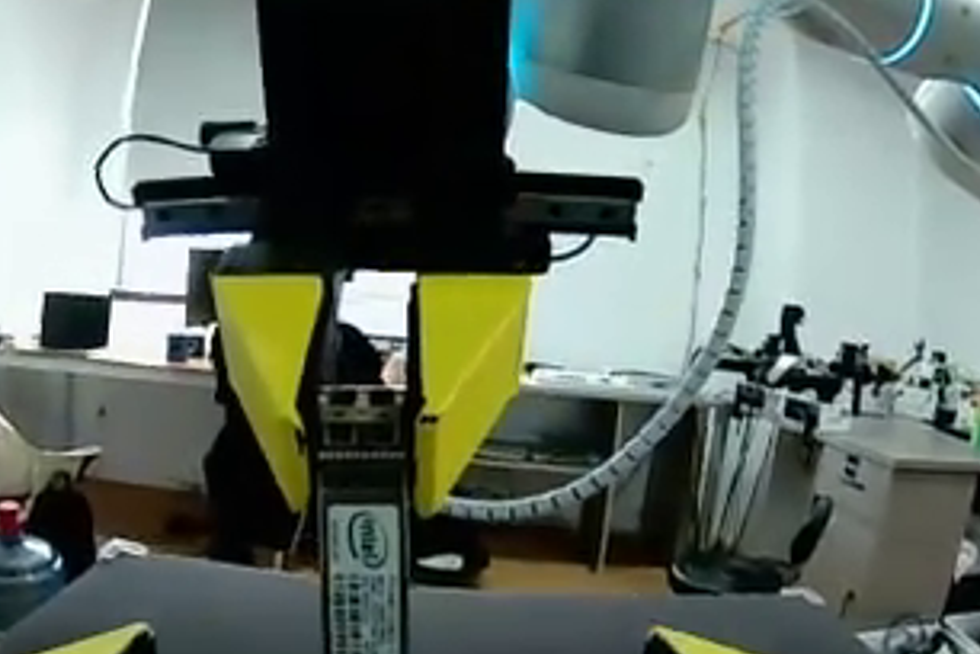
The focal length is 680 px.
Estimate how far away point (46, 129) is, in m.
2.652
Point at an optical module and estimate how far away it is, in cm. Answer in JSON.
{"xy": [366, 585], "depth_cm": 9.9}
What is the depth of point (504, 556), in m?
2.738
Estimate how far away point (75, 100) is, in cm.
283.5
